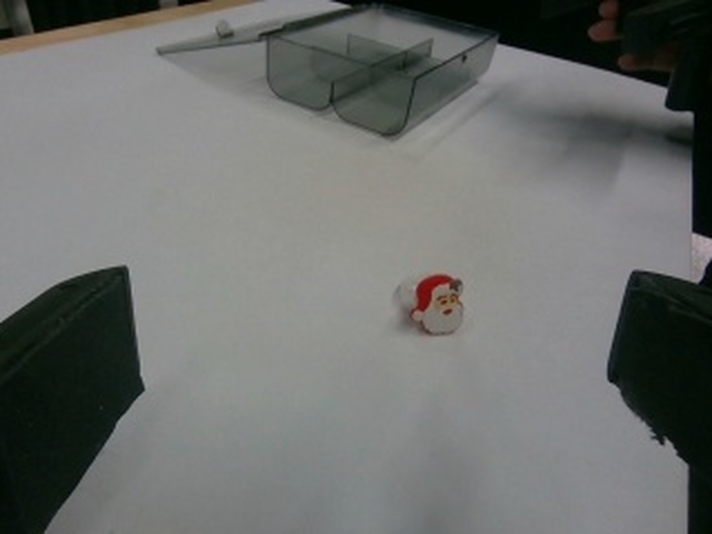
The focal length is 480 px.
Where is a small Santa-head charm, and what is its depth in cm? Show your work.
Pixel: (430, 294)
Edge pixels: (401, 303), (461, 303)
Size in pixels = 461 − 401 = 60 px
Physical size ≈ 2.6 cm
Distance = focal length × physical size / size in pixels = 480 × 2.6 / 60 = 20.8 cm
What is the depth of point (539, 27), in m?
0.59
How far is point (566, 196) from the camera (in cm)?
30.7
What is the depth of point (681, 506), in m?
0.16
